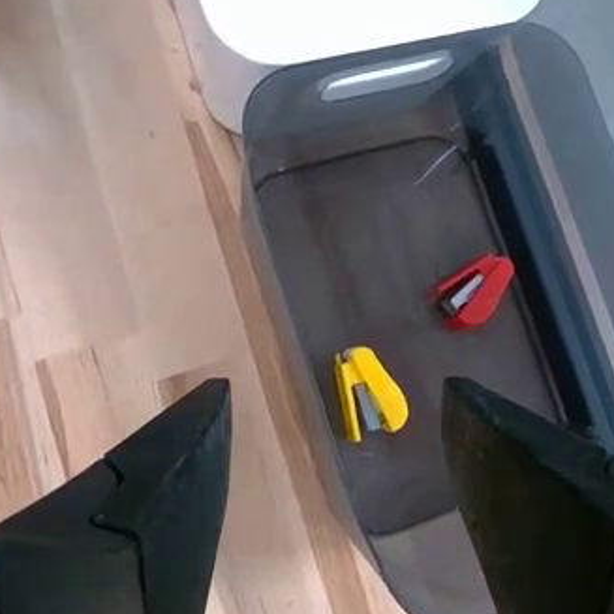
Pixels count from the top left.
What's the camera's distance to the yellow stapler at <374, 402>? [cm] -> Roughly 25.9 centimeters
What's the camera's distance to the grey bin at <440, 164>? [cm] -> Roughly 30.5 centimeters
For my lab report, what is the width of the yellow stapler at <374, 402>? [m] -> Roughly 0.025 meters
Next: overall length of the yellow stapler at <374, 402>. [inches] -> Roughly 1.4 inches
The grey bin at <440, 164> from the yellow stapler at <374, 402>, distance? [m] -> Roughly 0.127 meters
